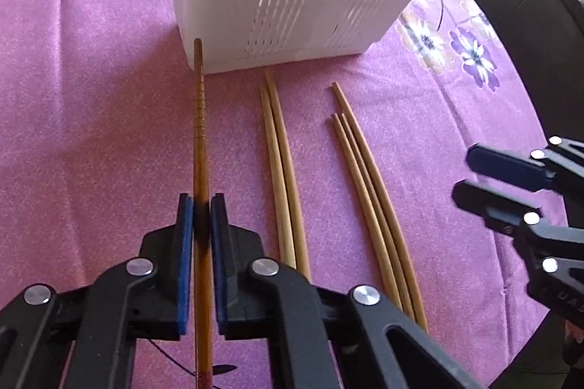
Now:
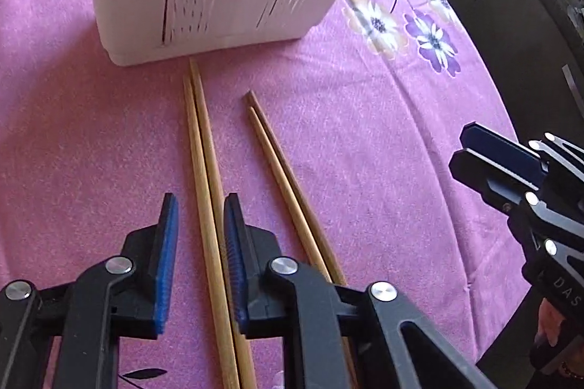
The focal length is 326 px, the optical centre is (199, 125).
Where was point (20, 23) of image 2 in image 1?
[94, 28]
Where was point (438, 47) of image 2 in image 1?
[479, 63]
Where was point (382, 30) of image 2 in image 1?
[431, 47]
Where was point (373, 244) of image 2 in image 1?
[425, 247]
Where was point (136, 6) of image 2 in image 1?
[228, 19]
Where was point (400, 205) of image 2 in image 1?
[448, 212]
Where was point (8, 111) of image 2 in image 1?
[85, 114]
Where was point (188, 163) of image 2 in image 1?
[266, 168]
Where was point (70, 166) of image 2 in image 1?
[152, 169]
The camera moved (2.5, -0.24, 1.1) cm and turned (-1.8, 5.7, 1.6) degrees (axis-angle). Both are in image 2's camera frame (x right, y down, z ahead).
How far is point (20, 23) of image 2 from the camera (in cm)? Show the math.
In image 1: (94, 28)
Lens distortion: too large to triangulate
Estimated depth ≈ 18.3 cm
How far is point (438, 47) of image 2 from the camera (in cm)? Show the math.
In image 1: (479, 63)
Lens distortion: too large to triangulate
Estimated depth ≈ 23.4 cm
